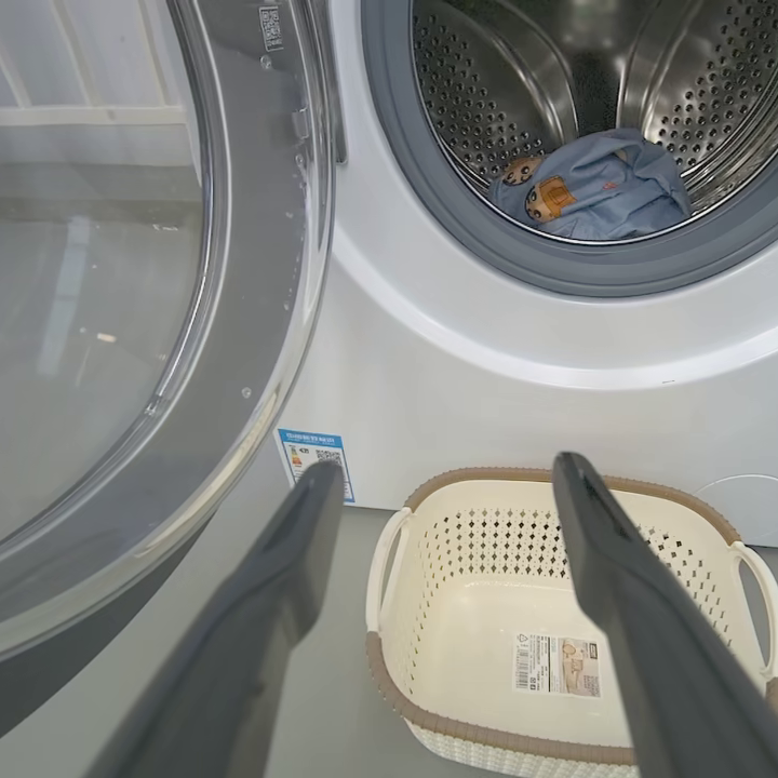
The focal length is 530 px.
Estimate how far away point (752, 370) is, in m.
0.403
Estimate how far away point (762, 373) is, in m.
0.404
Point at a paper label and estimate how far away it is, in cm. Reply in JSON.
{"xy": [553, 660], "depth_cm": 47.4}
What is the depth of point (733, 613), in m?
0.398
